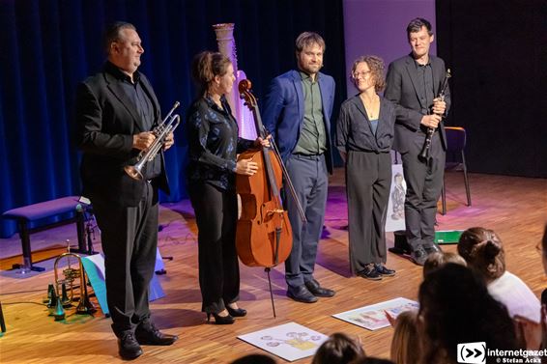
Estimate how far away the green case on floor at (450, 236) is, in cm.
588.9
